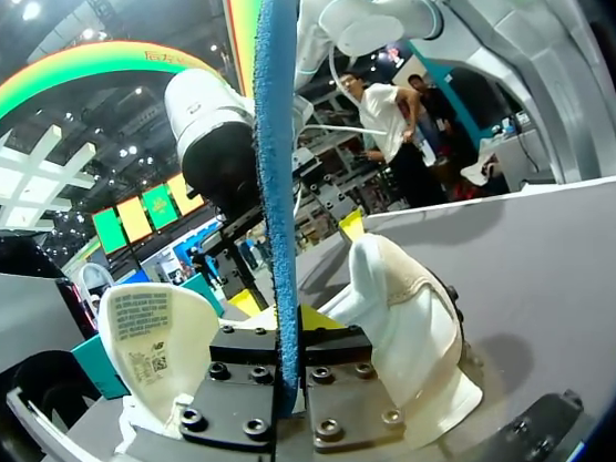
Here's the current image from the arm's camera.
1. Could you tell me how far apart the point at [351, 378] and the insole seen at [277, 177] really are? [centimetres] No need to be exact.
7 cm.
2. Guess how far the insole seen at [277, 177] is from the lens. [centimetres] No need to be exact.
6 cm.
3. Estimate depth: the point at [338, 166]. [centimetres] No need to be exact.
246 cm.
